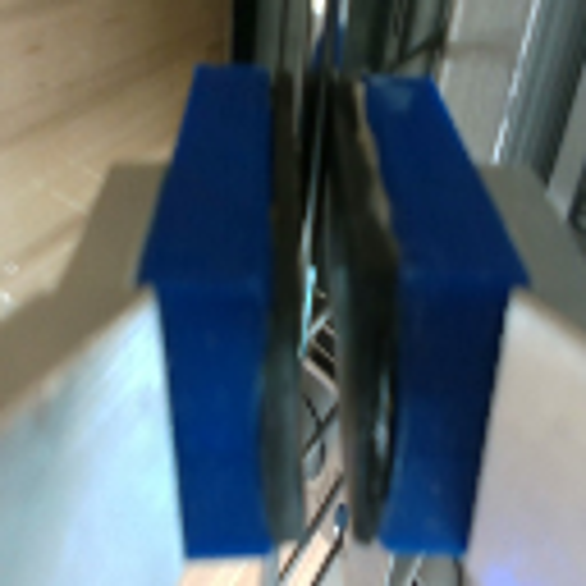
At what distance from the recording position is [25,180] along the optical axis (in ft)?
0.552

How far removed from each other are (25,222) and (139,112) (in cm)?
4.8

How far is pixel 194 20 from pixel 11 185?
0.253 ft

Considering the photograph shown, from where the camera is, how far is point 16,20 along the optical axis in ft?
0.490

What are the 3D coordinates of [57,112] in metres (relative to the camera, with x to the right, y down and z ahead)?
(-0.070, -0.040, 0.169)

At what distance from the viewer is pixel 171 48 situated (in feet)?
0.648

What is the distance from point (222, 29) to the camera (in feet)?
0.707

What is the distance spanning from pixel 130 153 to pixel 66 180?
2.5 centimetres

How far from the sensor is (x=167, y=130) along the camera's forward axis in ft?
0.688

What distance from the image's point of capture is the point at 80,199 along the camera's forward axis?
0.187 meters

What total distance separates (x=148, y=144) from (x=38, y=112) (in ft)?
0.148

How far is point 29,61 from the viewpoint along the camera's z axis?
15.7 centimetres

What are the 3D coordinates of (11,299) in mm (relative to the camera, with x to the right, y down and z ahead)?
(-88, 2, 178)

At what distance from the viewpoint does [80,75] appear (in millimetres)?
172

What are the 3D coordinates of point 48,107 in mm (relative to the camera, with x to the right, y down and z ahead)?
(-72, -40, 166)

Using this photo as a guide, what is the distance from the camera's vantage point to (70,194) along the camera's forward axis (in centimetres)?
18.4

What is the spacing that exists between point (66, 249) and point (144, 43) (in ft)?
0.187

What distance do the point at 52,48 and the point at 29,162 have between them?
2.6 cm
